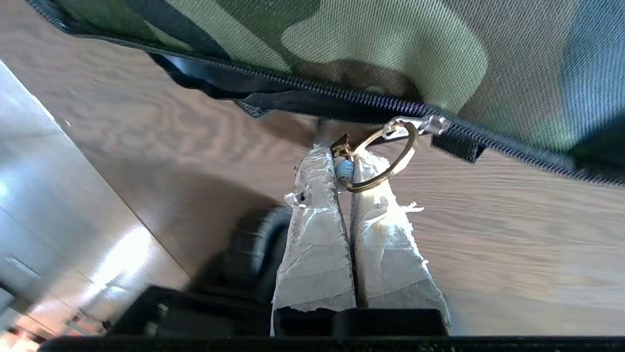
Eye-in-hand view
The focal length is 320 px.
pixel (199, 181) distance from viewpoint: 528mm
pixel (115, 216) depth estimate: 738mm
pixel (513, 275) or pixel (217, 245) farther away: pixel (217, 245)
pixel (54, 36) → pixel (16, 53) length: 116mm
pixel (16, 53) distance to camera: 488mm
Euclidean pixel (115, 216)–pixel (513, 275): 800mm
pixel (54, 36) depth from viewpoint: 434mm
